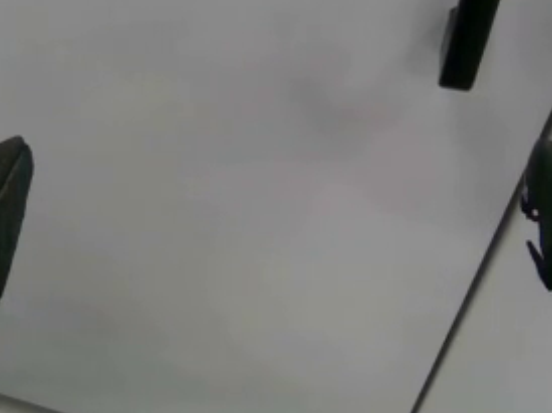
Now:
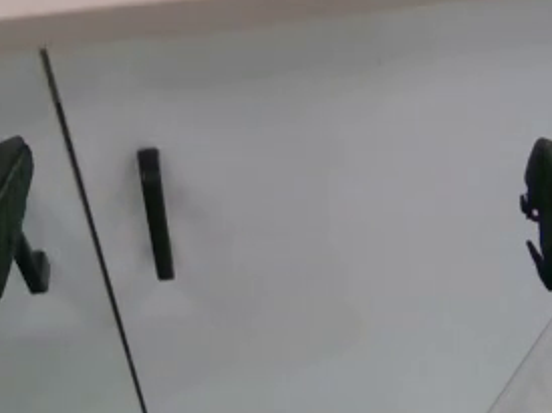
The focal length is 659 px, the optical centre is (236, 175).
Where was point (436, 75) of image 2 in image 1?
out of view
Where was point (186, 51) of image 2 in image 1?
out of view
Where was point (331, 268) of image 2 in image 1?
out of view
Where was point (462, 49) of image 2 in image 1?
out of view
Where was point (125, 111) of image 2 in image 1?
out of view
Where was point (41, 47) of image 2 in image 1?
out of view
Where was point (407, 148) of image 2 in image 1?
out of view
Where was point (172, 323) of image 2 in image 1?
out of view
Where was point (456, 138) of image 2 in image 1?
out of view
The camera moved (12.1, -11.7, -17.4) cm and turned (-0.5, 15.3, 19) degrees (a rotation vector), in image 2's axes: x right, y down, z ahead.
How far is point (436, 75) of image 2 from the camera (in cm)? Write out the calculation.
Match in image 1: out of view, so can't triangulate
Depth ≈ 34.2 cm
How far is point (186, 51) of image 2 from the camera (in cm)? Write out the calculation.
Match in image 1: out of view, so can't triangulate
Depth ≈ 30.6 cm
